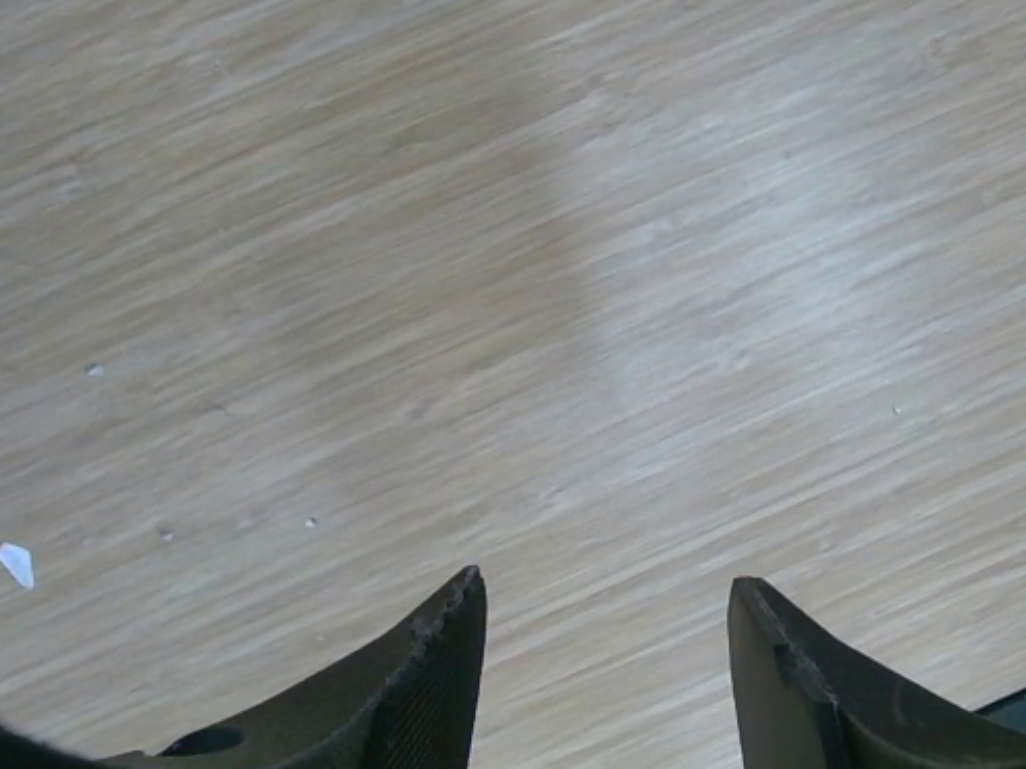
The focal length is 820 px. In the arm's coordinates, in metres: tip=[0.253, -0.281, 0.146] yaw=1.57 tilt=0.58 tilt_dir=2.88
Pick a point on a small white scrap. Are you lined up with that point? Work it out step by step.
Small white scrap: at (17, 562)
Going straight down, the gripper lands at: (549, 421)
Gap right in the image ≈ -0.172 m
Gap up in the image ≈ -0.041 m
Image right, in the arm's axes = (cos(yaw), sin(yaw)) = (cos(1.57), sin(1.57)) = (0.001, 1.000)
Image up, in the arm's axes = (-sin(yaw), cos(yaw)) = (-1.000, 0.001)
Move = gap right * image right + gap up * image up = -0.172 * (0.001, 1.000) + (-0.041) * (-1.000, 0.001) = (0.041, -0.172) m
Goal = tip + move = (0.253, -0.281) + (0.041, -0.172) = (0.294, -0.453) m
Distance to move = sqrt(0.041^2 + (-0.172)^2) = 0.177 m
Lined up (within 0.02 m)? 0.177 >= 0.02, so no
